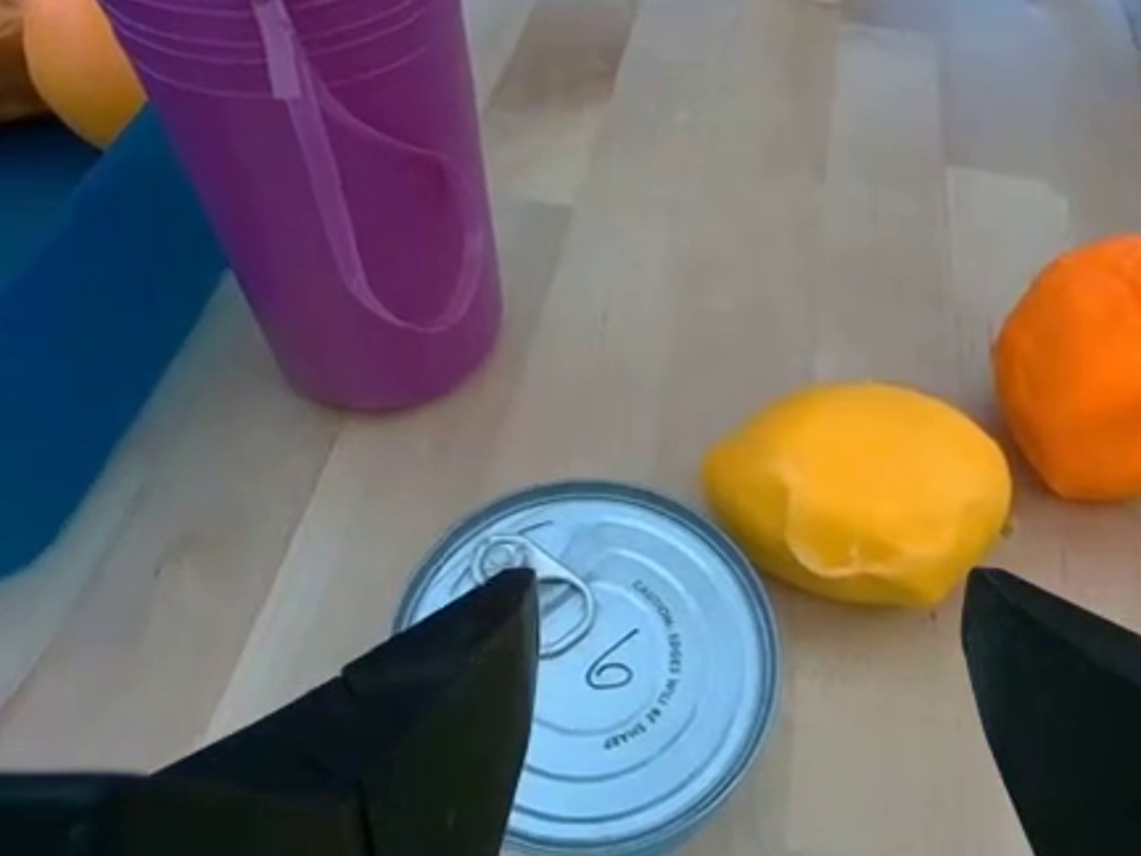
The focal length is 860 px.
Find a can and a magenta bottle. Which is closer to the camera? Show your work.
Can: at (658, 630), depth ≈ 19.2 cm
Magenta bottle: at (305, 75), depth ≈ 16.3 cm
Compare the depths: 16.3 < 19.2
Answer: magenta bottle
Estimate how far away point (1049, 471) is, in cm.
24.0
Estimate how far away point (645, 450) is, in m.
0.258
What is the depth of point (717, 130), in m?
0.349
